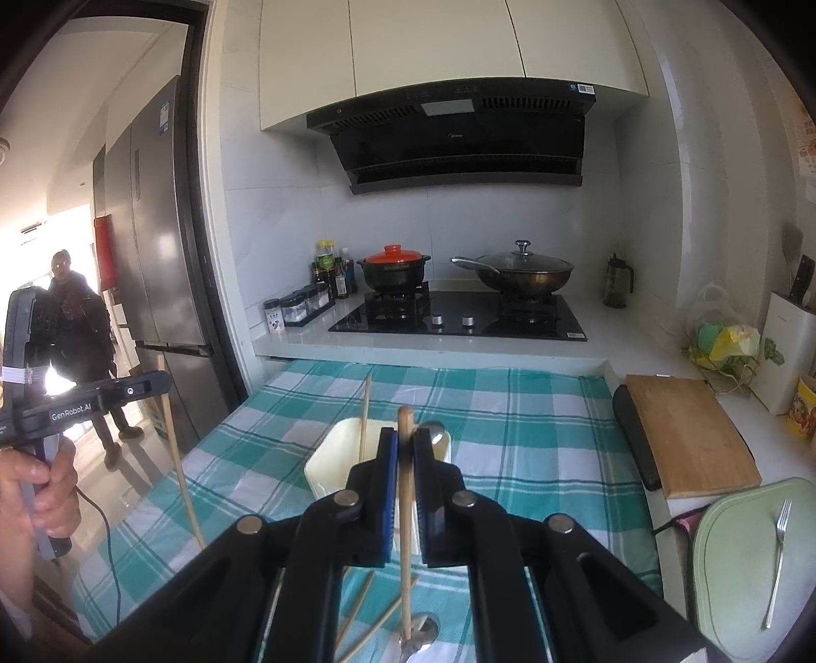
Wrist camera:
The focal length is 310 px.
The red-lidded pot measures 8 inches across.
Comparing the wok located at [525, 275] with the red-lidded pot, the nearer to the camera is the wok.
